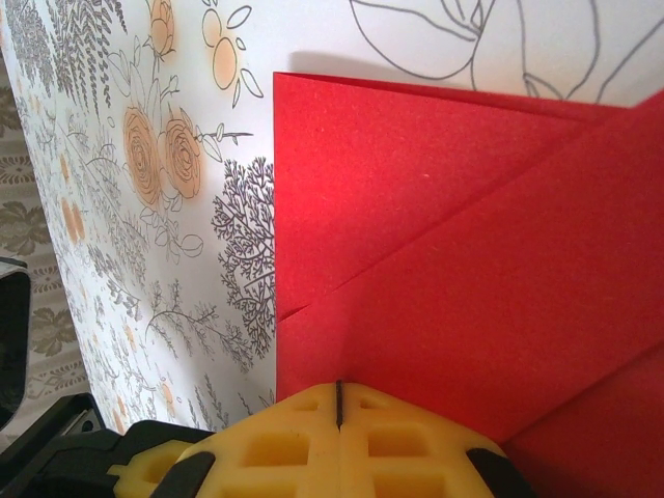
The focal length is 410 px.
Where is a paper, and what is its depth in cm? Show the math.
Position in the image: (435, 239)
Edge pixels: (462, 423), (472, 103)
Size in pixels = sqrt((472 - 462)**2 + (423 - 103)**2) = 320 px
Physical size ~ 5.2 cm
Depth = focal length * physical size / size in pixels = 410 * 5.2 / 320 = 6.7 cm
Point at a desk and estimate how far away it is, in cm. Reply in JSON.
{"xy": [155, 155], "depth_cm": 15.1}
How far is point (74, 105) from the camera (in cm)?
22.8
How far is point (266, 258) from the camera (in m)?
0.108
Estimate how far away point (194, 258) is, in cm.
14.6
